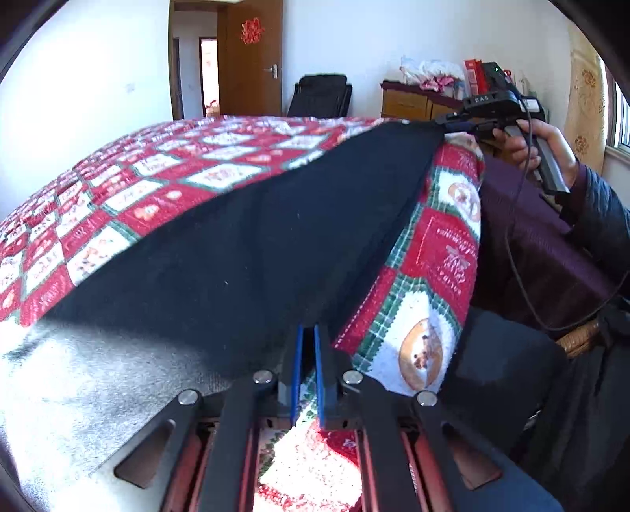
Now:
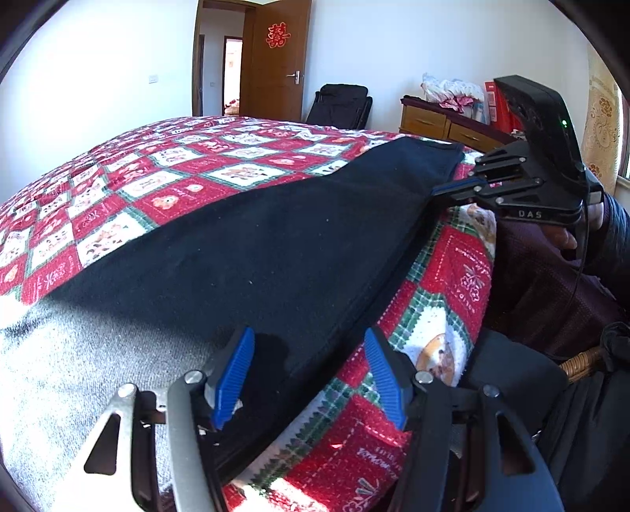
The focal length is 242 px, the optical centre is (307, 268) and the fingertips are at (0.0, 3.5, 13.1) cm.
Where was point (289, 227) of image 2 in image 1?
[264, 225]
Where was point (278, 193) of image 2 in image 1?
[252, 192]
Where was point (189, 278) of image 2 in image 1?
[170, 285]
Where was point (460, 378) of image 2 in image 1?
[449, 362]
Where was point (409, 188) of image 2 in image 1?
[388, 175]
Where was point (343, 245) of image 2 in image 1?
[318, 238]
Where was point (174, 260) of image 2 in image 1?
[156, 269]
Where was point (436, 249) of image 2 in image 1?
[416, 232]
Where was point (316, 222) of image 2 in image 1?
[293, 217]
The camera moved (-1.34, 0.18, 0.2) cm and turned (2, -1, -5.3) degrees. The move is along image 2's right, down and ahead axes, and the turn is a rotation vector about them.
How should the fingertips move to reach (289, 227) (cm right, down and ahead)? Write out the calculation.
Same point in image 1: (264, 225)
Lens distortion: small
Without the rotation = (264, 225) rotated by (-2, 1, 5.3) degrees = (272, 230)
Parallax in x = 272 − 289 = -17 px
Pixels from centre = 272 − 307 = -35 px
Depth = (focal length × move right − pixels from centre × move ahead) ÷ parallax = (242 × (-1.34) − (-35) × 0.2) ÷ (-17) = (-324.28 − (-7)) ÷ (-17) = -317.28 ÷ (-17) = 18.7 cm
Right of the camera = (x − centre x) × depth ÷ focal length = (289 − 307) × 18.7 ÷ 242 = -1.4 cm
Down from the camera = (y − centre y) × depth ÷ focal length = (227 − 268) × 18.7 ÷ 242 = -3.2 cm
Offset = (right, down, depth) − fingertips = (-1.4, -3.2, 18.7) − (0.0, 3.5, 13.1) = (-1.4, -6.7, 5.6) cm
Would the fingertips close on that exact spot? no
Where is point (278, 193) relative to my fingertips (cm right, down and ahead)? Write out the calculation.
Same point in image 1: (252, 192)
Lens distortion: too large to triangulate
Estimated depth ≈ 21.5 cm
Right of the camera ≈ -2.7 cm
Down from the camera ≈ -6.9 cm
Offset = (right, down, depth) − fingertips = (-2.7, -6.9, 21.5) − (0.0, 3.5, 13.1) = (-2.7, -10.4, 8.4) cm
Would the fingertips close on that exact spot? no
